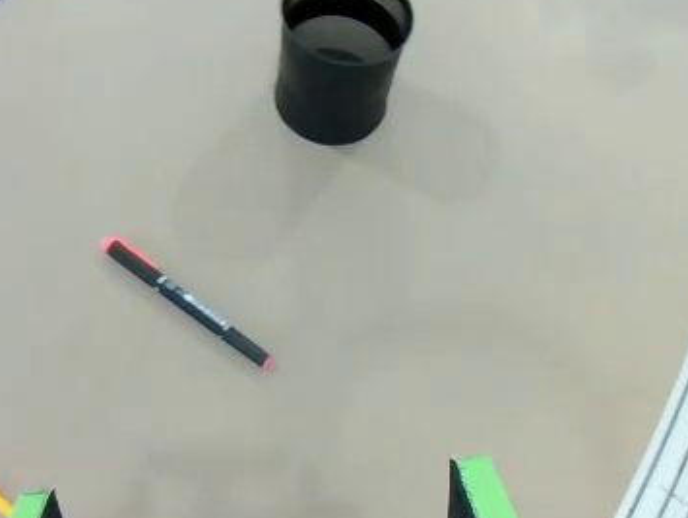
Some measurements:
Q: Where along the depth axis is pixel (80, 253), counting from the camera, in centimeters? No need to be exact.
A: Close to 45 centimeters.
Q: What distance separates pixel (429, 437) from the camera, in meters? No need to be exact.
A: Around 0.44 meters.
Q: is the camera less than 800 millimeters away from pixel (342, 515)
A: yep
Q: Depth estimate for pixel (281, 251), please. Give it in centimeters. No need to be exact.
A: The depth is 47 centimeters.
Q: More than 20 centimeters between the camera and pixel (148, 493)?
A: yep
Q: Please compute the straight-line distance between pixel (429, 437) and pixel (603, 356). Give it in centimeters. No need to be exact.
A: roughly 14 centimeters
